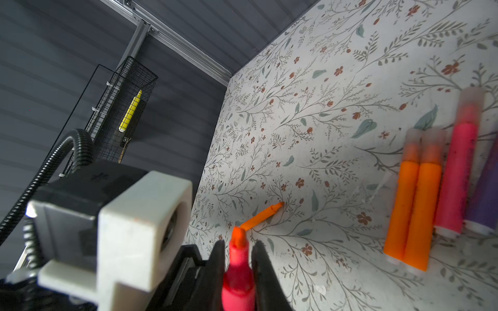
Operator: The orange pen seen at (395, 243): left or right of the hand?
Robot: Right
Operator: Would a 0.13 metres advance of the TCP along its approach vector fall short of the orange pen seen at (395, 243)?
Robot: No
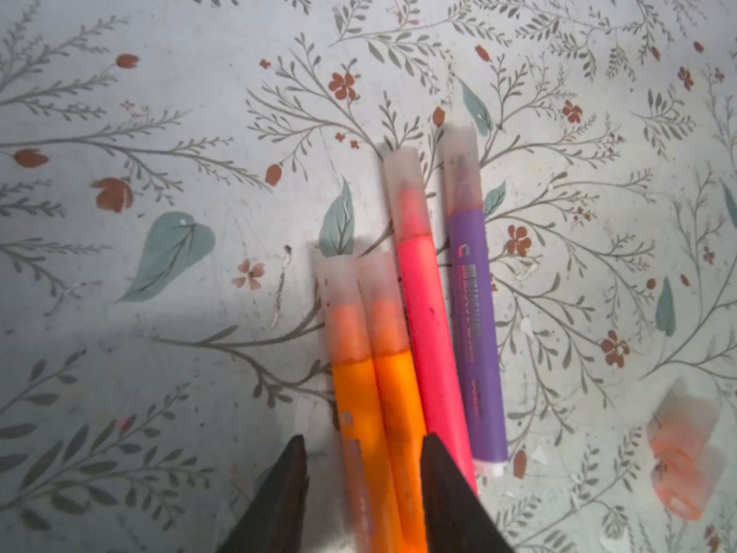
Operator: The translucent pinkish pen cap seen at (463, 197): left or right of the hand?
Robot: Right
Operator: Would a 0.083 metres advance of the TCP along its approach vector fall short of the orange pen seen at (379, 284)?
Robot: No
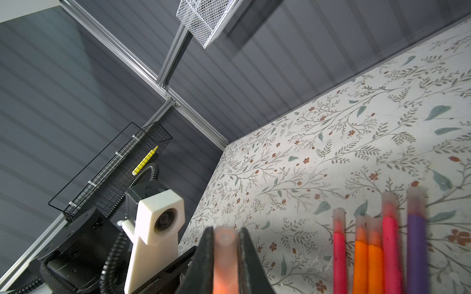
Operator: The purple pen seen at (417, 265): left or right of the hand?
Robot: Right
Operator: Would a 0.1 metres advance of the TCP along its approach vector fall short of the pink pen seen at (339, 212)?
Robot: Yes
